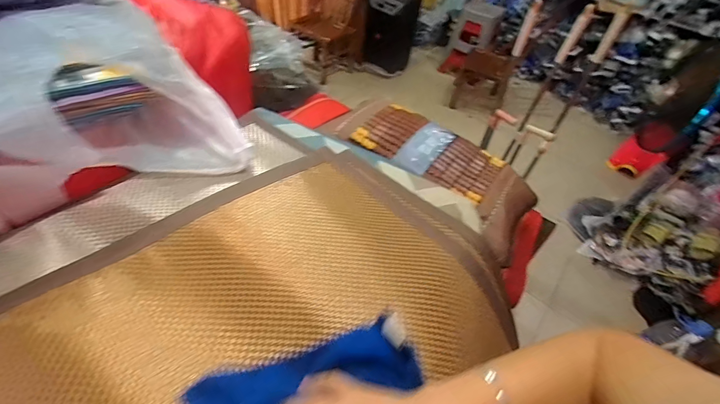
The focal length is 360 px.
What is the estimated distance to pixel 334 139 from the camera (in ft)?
2.395

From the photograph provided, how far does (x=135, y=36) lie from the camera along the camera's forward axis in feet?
1.623

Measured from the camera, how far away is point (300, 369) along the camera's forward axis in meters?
0.391

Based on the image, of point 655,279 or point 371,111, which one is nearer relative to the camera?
point 371,111

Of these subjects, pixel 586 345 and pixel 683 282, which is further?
pixel 683 282

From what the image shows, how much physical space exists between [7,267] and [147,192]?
18.2 cm

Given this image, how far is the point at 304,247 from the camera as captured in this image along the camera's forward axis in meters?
0.510

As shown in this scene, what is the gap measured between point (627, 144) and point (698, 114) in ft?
2.629

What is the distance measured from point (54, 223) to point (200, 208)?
0.196 metres

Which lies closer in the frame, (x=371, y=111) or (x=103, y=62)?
(x=103, y=62)

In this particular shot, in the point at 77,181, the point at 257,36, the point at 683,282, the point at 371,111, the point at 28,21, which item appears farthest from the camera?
the point at 683,282

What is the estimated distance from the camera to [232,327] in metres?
0.427

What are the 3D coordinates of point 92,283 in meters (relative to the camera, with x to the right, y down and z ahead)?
(-0.323, 0.099, 0.434)

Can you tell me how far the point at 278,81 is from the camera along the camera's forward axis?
3.624 feet

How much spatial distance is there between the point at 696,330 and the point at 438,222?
1535 millimetres

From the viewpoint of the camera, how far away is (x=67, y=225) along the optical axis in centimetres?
50.4

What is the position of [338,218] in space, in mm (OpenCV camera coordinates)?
(-32, 25, 552)

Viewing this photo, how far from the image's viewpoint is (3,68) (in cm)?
41.1

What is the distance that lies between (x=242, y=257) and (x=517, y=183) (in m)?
0.593

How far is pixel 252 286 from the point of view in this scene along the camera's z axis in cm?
45.0

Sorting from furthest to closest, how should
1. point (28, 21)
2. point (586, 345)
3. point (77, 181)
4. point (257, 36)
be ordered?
point (257, 36) > point (77, 181) > point (28, 21) > point (586, 345)

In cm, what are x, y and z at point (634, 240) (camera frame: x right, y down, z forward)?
(142.3, 19.9, 186.8)

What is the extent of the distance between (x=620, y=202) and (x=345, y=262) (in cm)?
207.7
